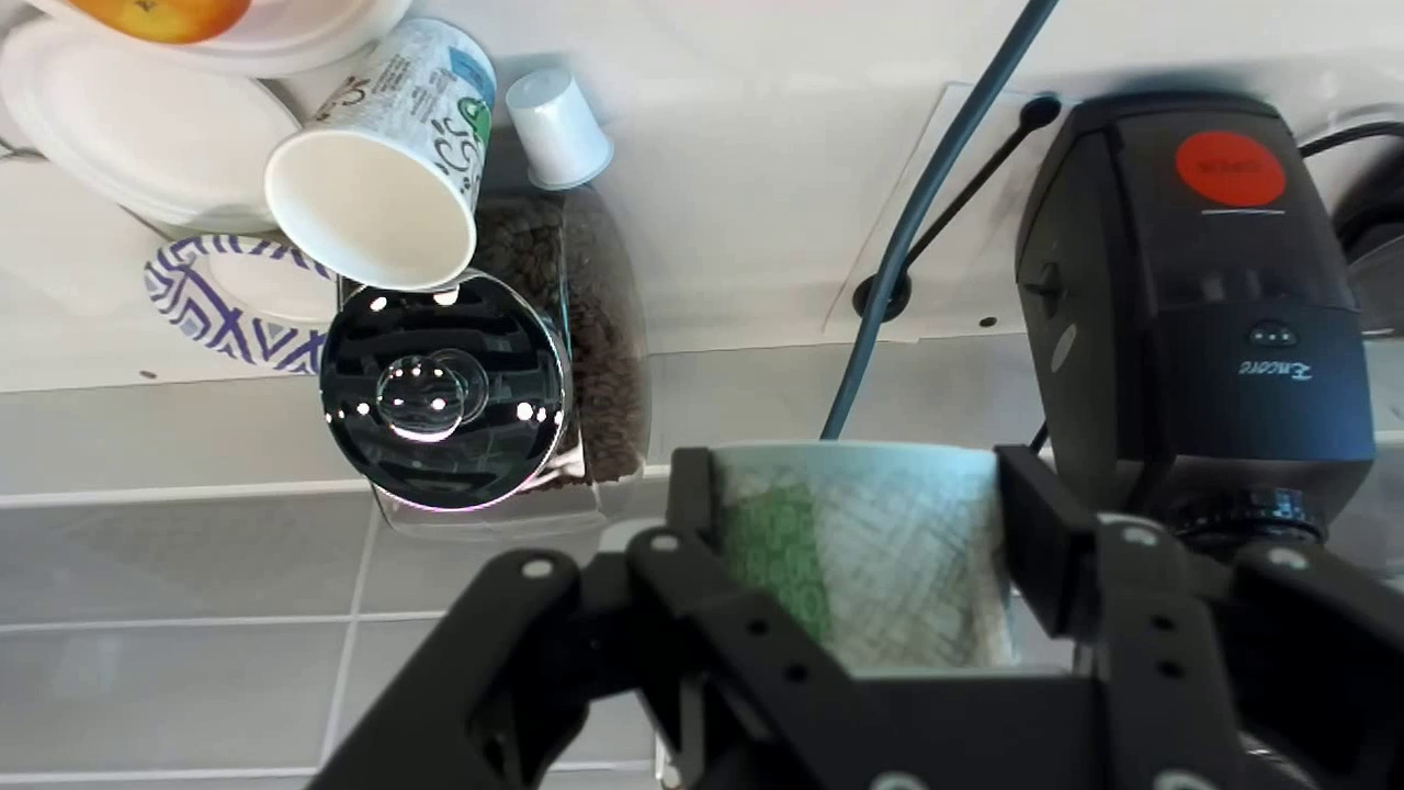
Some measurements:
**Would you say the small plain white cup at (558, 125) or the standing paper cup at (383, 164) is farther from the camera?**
the small plain white cup

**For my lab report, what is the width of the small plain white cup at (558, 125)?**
around 0.040 meters

